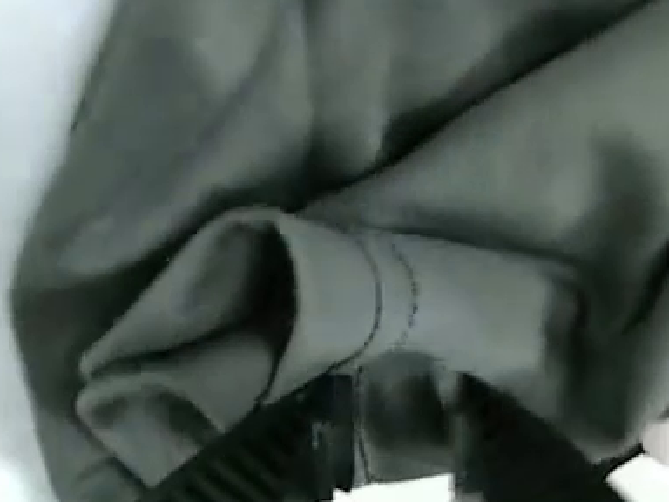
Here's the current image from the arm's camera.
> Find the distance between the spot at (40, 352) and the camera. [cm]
Approximately 12.8cm.
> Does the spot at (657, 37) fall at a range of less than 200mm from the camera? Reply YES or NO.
YES.
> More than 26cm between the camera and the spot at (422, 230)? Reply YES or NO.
NO.
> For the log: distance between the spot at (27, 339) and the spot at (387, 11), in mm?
Approximately 74mm.
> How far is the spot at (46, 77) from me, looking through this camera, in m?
Approximately 0.098m.
